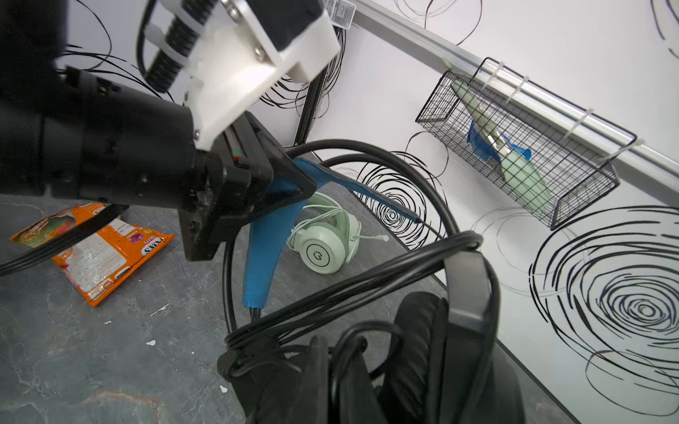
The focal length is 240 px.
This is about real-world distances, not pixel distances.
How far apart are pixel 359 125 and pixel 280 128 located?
0.273 meters

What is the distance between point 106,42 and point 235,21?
524mm

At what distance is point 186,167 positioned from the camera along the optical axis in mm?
126

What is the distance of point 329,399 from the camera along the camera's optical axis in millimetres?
66

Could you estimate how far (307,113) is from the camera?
2.752 ft

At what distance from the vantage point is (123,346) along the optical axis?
1.039ft

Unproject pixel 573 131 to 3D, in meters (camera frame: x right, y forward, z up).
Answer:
(0.409, 0.402, 0.126)

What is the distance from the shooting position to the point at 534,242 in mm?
510

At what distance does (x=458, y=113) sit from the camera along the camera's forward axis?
509mm

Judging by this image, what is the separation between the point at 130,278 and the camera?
0.374m

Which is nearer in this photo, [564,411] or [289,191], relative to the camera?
[289,191]

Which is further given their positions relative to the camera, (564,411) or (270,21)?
(564,411)

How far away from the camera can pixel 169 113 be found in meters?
0.123

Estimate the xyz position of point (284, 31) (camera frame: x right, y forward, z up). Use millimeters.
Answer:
(-22, 111, 78)

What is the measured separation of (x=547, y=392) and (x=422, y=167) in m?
0.554

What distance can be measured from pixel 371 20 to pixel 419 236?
571 mm

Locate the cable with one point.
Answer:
[367, 279]

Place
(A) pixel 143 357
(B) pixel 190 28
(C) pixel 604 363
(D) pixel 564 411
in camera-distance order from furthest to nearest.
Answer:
(D) pixel 564 411, (C) pixel 604 363, (A) pixel 143 357, (B) pixel 190 28
